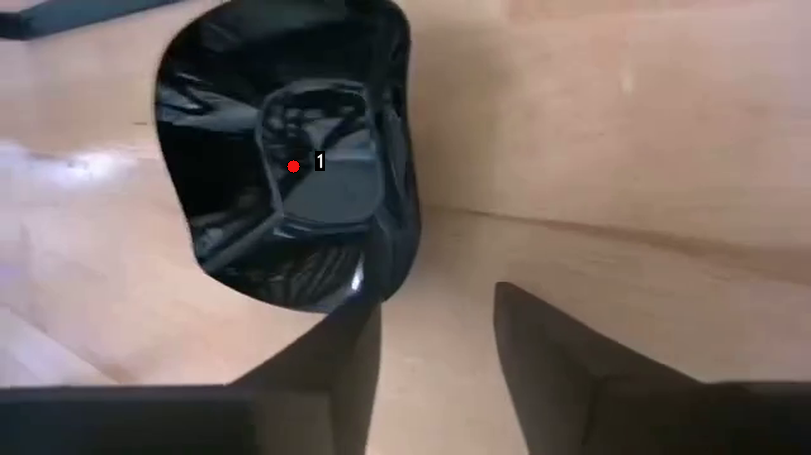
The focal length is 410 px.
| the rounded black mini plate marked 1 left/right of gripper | Left. |
